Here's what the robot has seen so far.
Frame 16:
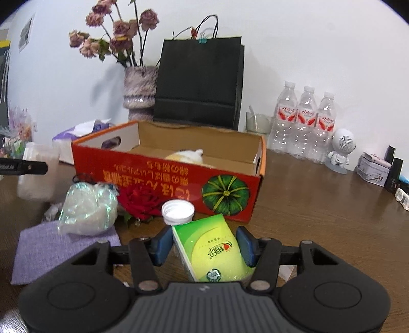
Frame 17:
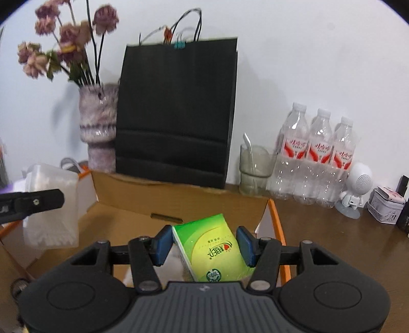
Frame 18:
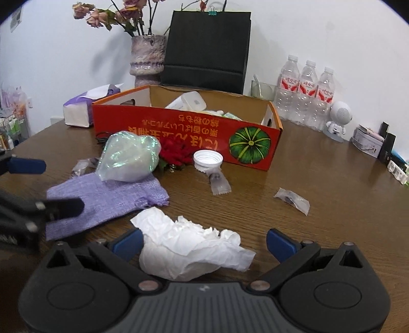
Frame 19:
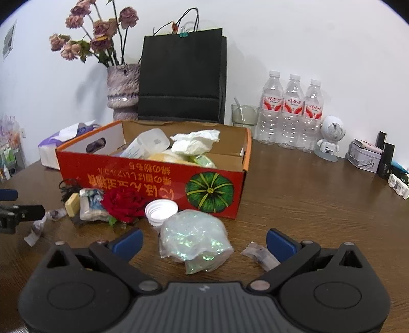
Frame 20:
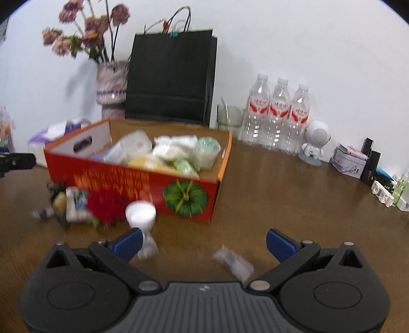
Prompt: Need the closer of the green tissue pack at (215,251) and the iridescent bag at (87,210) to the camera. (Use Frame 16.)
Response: The closer one is the green tissue pack.

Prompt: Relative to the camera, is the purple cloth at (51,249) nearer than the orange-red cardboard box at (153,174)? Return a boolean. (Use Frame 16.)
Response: true

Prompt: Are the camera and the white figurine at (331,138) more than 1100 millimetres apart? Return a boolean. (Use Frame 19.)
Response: false

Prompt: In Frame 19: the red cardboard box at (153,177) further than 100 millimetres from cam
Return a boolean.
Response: true

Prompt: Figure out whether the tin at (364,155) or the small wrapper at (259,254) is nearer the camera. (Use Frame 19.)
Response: Going with the small wrapper.

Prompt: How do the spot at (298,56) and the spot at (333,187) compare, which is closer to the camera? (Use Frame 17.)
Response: The spot at (298,56) is the nearer one.

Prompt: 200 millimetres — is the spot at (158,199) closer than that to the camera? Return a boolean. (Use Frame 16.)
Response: false

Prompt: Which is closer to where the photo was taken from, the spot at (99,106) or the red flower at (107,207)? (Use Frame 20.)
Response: That would be the red flower at (107,207).

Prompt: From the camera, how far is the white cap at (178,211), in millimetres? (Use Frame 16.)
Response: Roughly 233 millimetres from the viewpoint.

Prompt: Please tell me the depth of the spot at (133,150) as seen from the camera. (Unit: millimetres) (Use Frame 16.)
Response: About 463 millimetres.

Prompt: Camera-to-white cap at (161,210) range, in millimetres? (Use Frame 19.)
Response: Maybe 229 millimetres.

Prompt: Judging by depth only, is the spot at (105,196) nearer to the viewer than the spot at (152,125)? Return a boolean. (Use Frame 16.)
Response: true

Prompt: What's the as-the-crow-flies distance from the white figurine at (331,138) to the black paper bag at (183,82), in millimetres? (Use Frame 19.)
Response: Around 465 millimetres, point to point.

